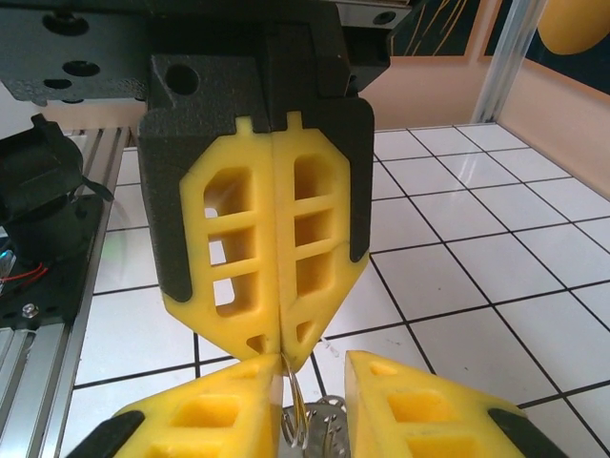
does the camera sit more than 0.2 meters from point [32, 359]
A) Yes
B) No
A
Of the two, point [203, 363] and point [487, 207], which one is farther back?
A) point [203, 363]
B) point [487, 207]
B
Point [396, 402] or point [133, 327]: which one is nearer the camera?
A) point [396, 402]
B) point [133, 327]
A
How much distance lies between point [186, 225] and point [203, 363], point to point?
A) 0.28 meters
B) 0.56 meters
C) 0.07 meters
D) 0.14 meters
A
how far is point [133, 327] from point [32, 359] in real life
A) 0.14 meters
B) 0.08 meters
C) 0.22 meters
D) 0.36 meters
B
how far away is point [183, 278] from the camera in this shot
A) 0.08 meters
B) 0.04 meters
A
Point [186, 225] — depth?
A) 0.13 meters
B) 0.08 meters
B
